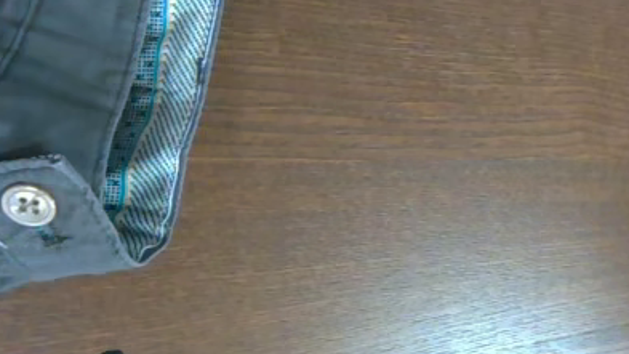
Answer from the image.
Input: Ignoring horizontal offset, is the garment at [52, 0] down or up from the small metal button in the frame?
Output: Up.
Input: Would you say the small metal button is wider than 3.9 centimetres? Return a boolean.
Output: False
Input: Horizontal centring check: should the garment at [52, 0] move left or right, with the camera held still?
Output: Right.
